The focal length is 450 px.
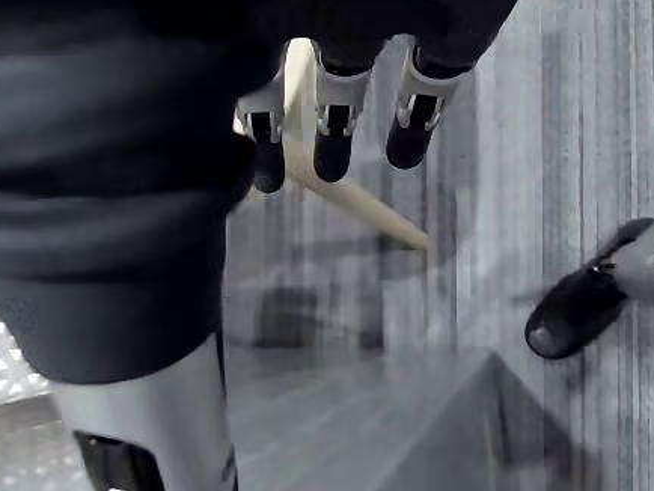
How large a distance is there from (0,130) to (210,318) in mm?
35

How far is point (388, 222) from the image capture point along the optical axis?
510 millimetres

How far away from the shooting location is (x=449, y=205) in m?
0.626

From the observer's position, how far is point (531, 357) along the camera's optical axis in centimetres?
57.7

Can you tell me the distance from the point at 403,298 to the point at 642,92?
1.241 feet

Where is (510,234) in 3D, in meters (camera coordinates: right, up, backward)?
(0.233, 0.015, -0.592)

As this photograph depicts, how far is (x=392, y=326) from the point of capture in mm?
653

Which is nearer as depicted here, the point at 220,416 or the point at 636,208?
the point at 220,416

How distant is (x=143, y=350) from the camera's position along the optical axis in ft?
0.198

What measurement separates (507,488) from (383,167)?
45.2 centimetres

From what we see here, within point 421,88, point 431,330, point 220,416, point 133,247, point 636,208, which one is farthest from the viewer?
point 431,330

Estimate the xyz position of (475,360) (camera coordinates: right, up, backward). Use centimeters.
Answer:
(17.7, -13.8, -55.3)

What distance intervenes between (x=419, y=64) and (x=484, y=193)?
1.663ft

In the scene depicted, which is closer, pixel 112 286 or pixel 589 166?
pixel 112 286

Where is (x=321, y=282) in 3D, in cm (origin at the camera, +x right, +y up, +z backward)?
(-0.9, -5.6, -70.3)

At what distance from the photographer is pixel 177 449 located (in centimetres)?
7.0

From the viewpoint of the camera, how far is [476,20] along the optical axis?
0.287 feet

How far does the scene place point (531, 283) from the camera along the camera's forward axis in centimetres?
58.0

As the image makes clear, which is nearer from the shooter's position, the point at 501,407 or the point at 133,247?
the point at 133,247

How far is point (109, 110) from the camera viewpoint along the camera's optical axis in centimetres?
4.5

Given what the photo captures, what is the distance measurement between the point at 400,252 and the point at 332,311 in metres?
0.138

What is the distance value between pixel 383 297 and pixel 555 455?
283 millimetres

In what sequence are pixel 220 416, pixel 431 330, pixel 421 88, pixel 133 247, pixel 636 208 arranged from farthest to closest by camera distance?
pixel 431 330 > pixel 636 208 > pixel 421 88 > pixel 220 416 > pixel 133 247
